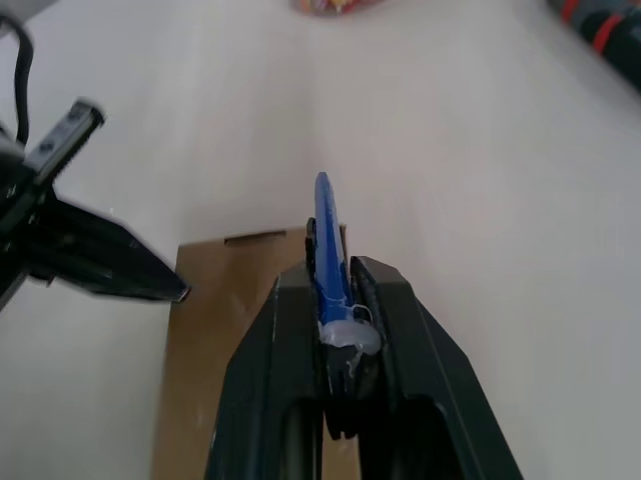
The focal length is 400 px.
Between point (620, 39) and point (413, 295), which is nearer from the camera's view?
point (413, 295)

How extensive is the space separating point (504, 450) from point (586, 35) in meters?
0.362

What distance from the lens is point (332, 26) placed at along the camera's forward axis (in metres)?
0.387

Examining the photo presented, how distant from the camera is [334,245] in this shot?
0.087 metres

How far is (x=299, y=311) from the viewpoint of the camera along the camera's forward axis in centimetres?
6.9

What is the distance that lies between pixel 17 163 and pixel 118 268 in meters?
0.055

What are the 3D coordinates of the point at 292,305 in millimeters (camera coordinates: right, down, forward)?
(-4, 12, 70)

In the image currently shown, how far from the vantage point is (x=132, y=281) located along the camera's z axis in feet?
0.547

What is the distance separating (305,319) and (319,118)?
28.5 centimetres

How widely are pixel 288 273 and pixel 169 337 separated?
0.421ft

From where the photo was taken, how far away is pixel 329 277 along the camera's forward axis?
0.077m

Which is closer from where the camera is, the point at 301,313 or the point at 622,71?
the point at 301,313

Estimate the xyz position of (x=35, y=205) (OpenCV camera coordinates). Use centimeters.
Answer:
(-11.5, -1.4, 16.1)

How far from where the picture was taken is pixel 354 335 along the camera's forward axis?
0.064m

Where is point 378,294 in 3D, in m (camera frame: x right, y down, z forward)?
(0.012, 0.010, 0.073)

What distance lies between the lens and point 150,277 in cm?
17.0

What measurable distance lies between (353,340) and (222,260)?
0.150m

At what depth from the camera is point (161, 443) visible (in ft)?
0.550

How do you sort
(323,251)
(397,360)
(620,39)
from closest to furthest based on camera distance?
(397,360)
(323,251)
(620,39)

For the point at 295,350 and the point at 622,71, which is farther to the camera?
the point at 622,71

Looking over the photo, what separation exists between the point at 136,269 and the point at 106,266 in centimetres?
1.2

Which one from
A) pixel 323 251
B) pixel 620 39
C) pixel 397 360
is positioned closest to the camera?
pixel 397 360

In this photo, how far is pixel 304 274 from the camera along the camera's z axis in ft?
0.268
